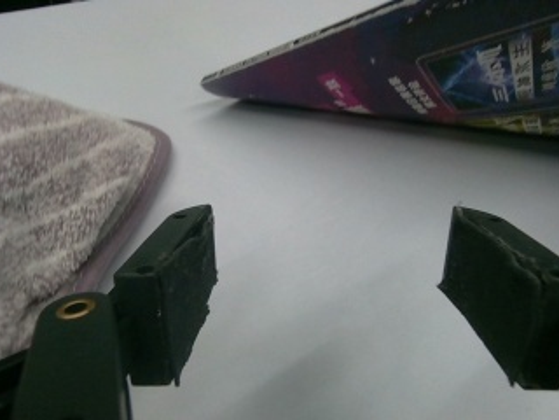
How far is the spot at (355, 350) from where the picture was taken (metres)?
0.135
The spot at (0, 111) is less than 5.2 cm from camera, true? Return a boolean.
False
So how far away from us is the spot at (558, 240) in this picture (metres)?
0.170
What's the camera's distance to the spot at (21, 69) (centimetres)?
27.0
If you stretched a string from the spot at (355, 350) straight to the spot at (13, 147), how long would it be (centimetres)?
13.1
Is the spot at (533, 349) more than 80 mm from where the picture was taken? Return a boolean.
False
